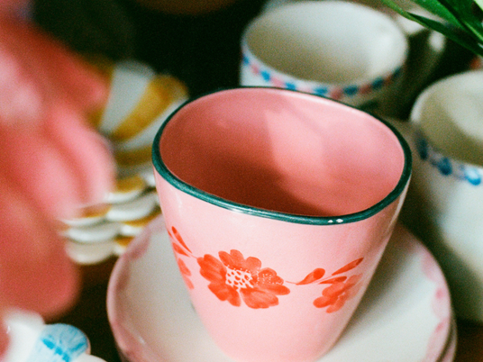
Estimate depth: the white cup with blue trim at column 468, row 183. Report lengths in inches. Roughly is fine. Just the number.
14
